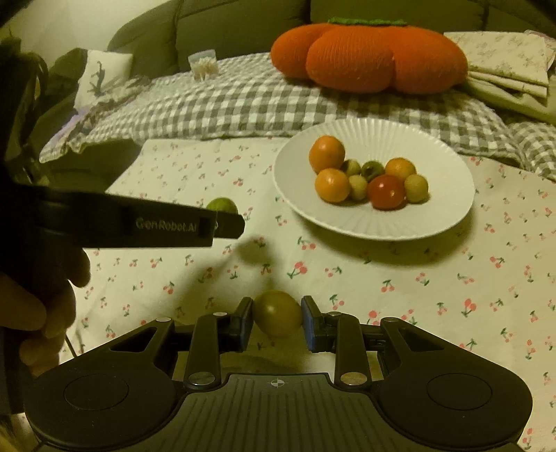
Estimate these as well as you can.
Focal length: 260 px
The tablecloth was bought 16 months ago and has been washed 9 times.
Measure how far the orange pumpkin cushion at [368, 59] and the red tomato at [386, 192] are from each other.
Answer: Looks like 0.198 meters.
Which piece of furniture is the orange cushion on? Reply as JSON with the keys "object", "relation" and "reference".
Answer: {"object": "orange cushion", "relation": "on", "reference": "sofa"}
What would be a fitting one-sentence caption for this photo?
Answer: A black gripper holds a small round tomato above a flowery tablecloth, with a white bowl of colourful tomatoes nearby.
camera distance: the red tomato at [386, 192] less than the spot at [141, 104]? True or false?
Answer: true
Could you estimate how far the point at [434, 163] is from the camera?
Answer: Estimated at 0.247 meters.
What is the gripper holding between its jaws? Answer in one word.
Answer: Tomato
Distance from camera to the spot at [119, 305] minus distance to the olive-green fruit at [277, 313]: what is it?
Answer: My estimate is 0.097 meters.
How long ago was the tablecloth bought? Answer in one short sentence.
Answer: The tablecloth was bought 16 months ago.
